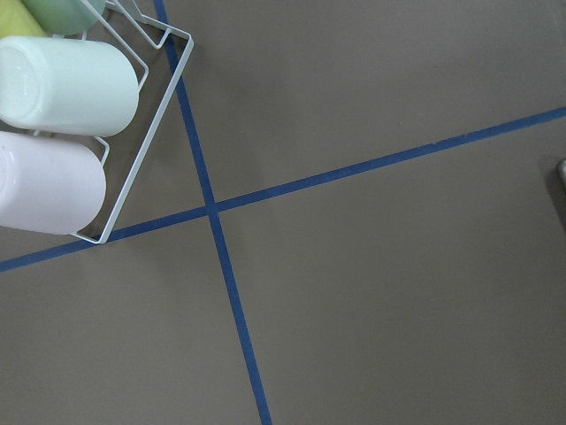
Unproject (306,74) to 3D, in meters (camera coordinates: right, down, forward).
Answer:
(0.023, -0.143, 0.421)

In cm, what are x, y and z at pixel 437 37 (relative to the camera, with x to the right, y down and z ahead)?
(15.9, -18.3, 42.5)

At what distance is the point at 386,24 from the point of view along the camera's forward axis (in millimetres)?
426

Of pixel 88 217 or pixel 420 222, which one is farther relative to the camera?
pixel 420 222

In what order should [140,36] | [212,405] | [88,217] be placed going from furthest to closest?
[140,36] → [212,405] → [88,217]

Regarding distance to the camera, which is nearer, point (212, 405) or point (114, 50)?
point (114, 50)

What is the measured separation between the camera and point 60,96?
0.265 meters

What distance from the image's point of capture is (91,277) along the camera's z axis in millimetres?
402

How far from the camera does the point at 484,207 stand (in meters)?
0.412

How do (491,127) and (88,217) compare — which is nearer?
(88,217)

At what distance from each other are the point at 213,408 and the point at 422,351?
20.9cm

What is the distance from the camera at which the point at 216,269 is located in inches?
15.93

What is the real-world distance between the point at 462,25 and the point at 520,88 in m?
0.088

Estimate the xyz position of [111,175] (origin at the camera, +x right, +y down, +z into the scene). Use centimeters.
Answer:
(-17.1, -3.9, 40.9)

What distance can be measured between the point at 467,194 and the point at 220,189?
247 millimetres

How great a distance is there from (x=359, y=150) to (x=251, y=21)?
0.174 meters

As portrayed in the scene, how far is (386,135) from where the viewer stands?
1.367 feet

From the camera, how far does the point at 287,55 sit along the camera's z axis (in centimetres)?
42.2

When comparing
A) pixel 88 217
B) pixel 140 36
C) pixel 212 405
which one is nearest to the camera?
pixel 88 217

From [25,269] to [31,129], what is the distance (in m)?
0.188

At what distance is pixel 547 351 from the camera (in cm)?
40.2

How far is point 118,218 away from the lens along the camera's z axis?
0.408 metres

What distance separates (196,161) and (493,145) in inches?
11.85
